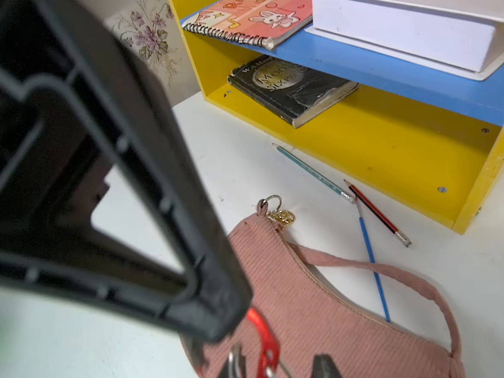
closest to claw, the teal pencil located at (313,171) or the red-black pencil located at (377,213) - the red-black pencil
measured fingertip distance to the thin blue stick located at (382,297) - 0.225 meters
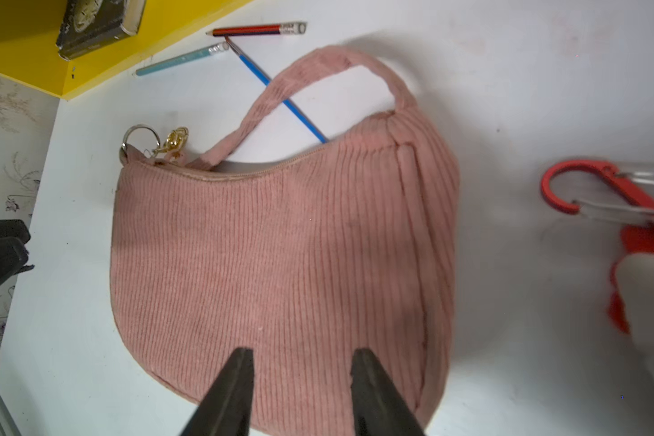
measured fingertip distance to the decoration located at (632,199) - 0.128 meters
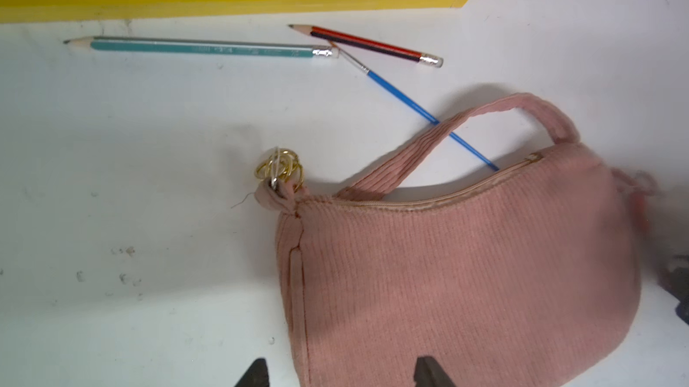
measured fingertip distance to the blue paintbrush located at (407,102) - 0.186 meters
